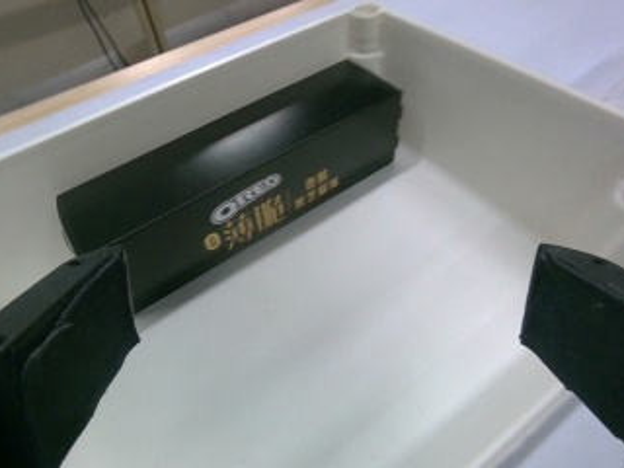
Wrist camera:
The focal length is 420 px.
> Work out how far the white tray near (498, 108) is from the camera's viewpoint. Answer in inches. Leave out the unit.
8.5
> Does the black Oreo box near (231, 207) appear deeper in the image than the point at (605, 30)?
No
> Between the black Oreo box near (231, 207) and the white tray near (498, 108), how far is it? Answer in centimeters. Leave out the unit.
14.2
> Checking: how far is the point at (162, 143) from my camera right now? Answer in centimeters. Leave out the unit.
22.3
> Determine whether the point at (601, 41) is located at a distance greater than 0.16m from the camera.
Yes
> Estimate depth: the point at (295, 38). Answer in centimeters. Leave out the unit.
23.6
